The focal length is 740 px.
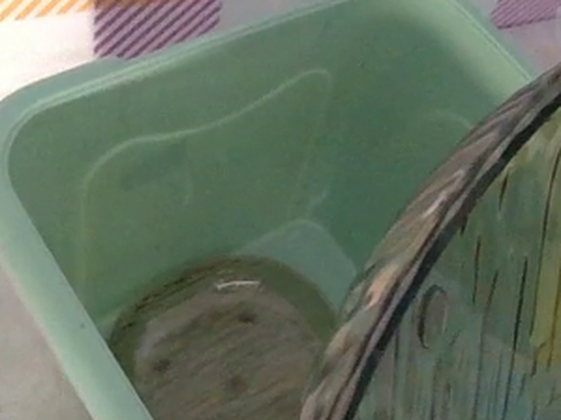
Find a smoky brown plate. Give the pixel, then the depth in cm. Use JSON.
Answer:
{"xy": [224, 368], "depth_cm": 43.4}

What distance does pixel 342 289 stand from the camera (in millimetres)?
487

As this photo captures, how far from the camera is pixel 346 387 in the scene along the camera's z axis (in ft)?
0.216

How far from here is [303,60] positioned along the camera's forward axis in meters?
0.367

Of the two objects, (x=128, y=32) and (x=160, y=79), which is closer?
(x=160, y=79)

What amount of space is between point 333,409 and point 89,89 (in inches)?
9.58

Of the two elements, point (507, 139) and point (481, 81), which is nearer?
point (507, 139)

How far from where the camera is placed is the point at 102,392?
22.5cm

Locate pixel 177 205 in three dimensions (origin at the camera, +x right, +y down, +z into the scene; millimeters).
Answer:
(-54, -2, 391)

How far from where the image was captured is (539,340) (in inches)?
5.06

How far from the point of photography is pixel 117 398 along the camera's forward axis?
8.83 inches

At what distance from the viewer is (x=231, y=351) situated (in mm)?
441

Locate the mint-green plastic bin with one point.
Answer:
(66,265)

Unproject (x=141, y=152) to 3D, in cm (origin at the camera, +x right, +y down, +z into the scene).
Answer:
(-6.2, -2.5, 33.5)

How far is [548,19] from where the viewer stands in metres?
0.708

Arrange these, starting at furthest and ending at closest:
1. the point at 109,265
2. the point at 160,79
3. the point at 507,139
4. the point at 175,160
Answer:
1. the point at 109,265
2. the point at 175,160
3. the point at 160,79
4. the point at 507,139

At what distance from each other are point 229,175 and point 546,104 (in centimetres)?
32.8

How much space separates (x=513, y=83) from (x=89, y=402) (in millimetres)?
246

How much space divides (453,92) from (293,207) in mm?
147
